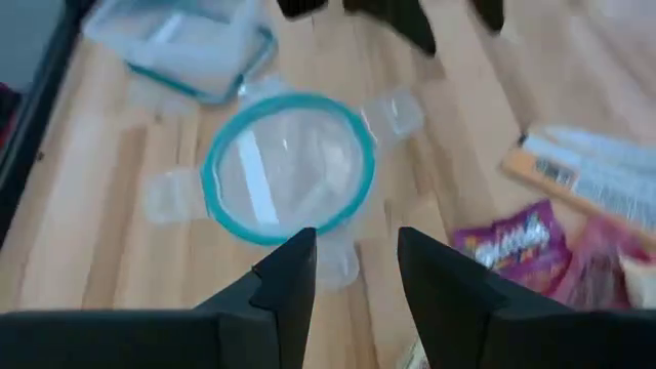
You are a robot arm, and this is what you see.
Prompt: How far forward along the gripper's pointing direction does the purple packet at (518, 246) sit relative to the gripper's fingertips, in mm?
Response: 122 mm along the approach axis.

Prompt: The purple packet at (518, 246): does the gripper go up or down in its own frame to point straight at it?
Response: In the gripper's frame, the vertical direction toward the purple packet at (518, 246) is down.

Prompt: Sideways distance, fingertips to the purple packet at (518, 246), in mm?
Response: For the purple packet at (518, 246): 131 mm to the right.

